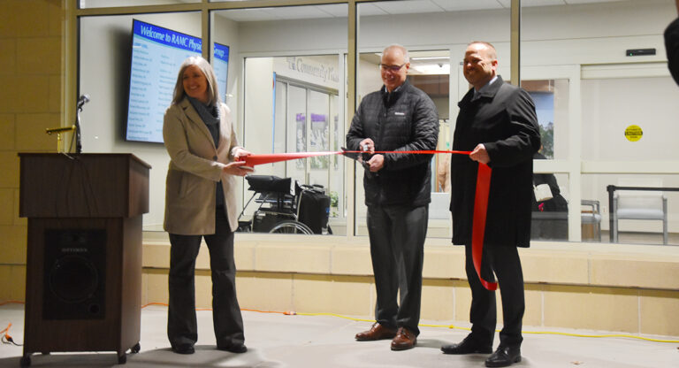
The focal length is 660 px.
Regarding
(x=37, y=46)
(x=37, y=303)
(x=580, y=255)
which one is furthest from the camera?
(x=37, y=46)

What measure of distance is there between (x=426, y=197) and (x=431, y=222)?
134 centimetres

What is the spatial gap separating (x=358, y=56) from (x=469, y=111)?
1.81 m

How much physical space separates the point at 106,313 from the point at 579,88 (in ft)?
12.4

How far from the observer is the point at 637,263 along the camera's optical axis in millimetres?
4117

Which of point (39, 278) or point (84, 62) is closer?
point (39, 278)

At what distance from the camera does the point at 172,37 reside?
535 centimetres

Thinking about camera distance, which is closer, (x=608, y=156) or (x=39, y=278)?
(x=39, y=278)

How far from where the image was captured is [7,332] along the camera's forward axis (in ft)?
13.1

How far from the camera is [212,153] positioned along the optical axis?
3.36 metres

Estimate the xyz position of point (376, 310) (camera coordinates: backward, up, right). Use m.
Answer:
(-3.77, -0.72, 0.21)

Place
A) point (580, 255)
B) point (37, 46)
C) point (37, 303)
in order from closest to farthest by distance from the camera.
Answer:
1. point (37, 303)
2. point (580, 255)
3. point (37, 46)

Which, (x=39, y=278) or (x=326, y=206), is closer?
(x=39, y=278)

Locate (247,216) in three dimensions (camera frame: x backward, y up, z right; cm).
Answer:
(-518, -25, -72)

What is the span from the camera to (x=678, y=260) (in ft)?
13.4

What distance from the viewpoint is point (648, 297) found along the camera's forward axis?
13.5ft

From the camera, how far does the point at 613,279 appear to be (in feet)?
13.6

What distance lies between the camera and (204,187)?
334 cm

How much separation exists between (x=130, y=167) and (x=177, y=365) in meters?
0.97

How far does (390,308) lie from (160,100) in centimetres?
289

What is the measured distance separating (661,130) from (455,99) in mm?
1502

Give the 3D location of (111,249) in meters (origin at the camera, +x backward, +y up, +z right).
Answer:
(-3.15, -0.31, -1.08)

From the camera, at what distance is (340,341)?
378 cm
